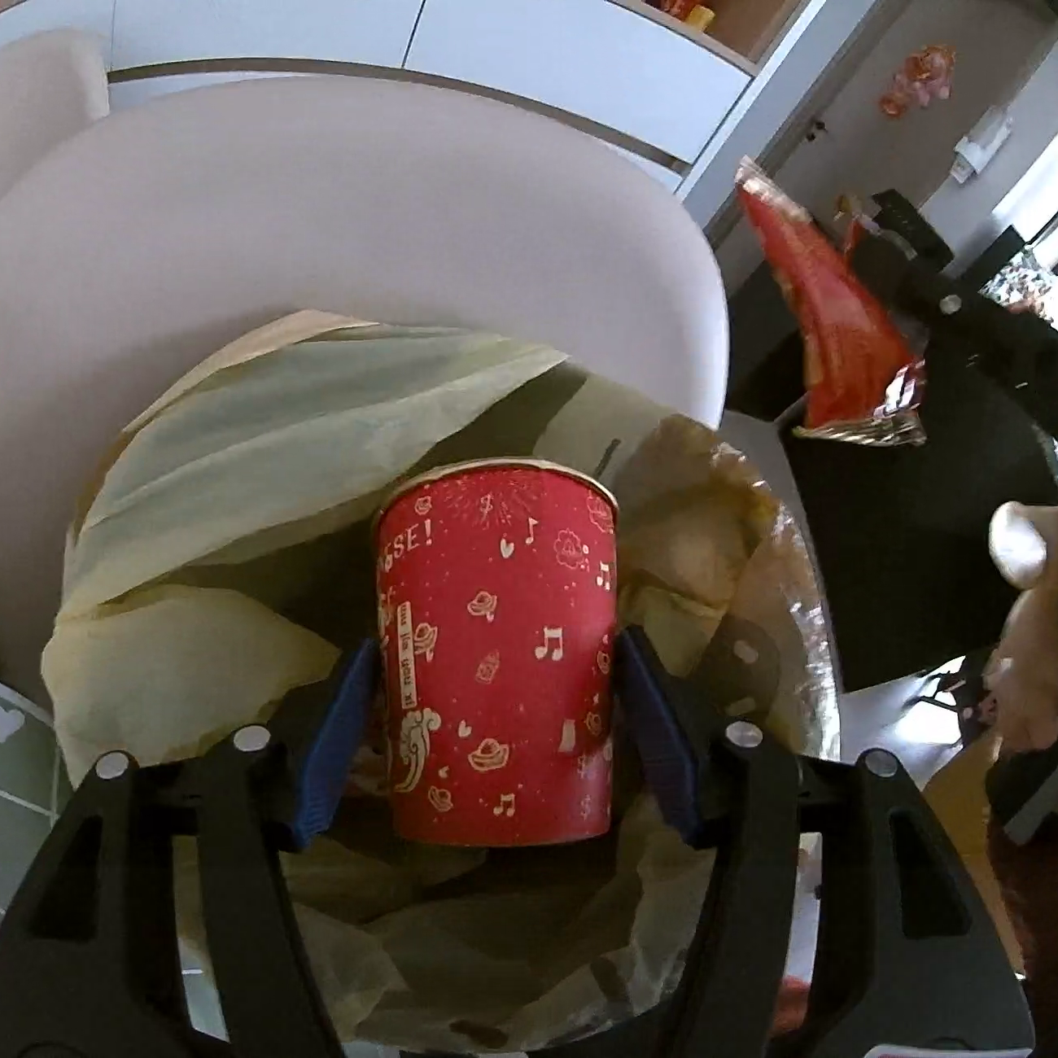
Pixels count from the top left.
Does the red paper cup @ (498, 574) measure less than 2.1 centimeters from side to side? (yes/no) no
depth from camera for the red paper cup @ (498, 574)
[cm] 10.3 centimeters from the camera.
